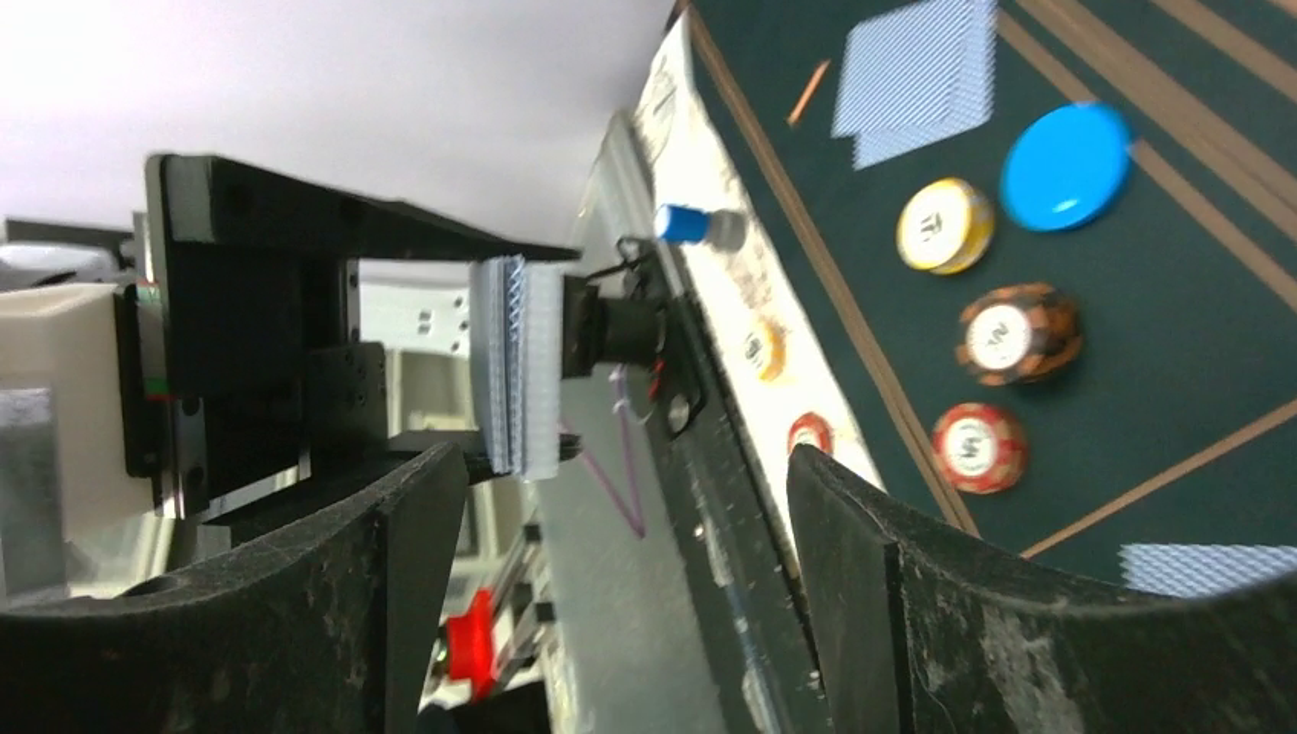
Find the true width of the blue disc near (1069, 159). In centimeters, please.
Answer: 4.8 cm
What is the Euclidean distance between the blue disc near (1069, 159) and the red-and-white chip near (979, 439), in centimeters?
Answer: 12.2 cm
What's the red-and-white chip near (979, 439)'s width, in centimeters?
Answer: 4.0 cm
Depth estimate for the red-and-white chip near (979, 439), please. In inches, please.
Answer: 11.6 in
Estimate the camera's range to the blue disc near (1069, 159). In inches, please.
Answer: 10.5 in
